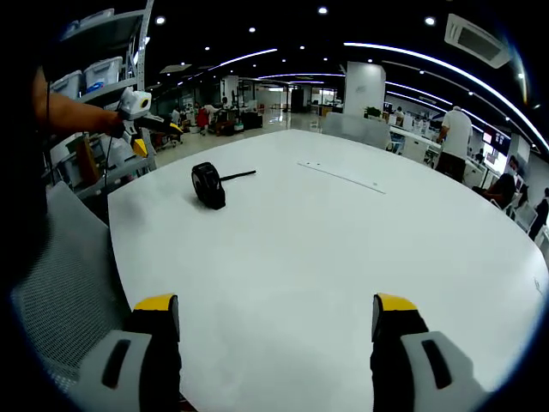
Tell me how far into the scene the spot at pixel <319, 123> sits, measured from the camera. (in centimeters) Answer: approximately 488.9cm
Between the spot at pixel <276, 241> and the spot at pixel <319, 123>, how far is it, in centimeters? Answer: approximately 549.5cm
Tell me the distance between the camera and the spot at pixel <230, 84>. (in centimeters) Answer: approximately 485.6cm
What's the camera depth reading for the spot at pixel <230, 131>, in centimeters? Answer: approximately 419.1cm
What margin of depth does the spot at pixel <375, 216> have over the spot at pixel <276, 241>, in centimeters? Answer: approximately 5.8cm
